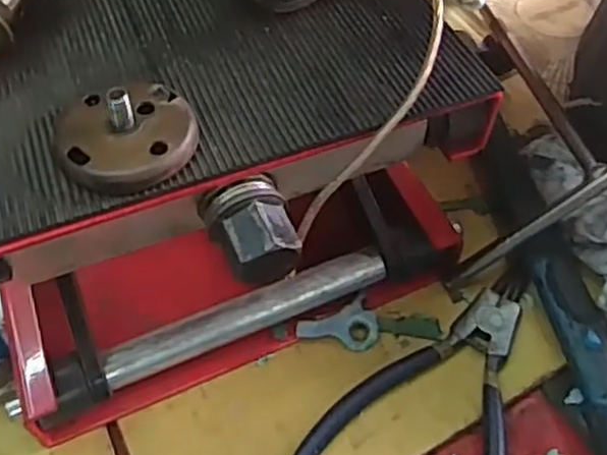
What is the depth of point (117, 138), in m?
0.23
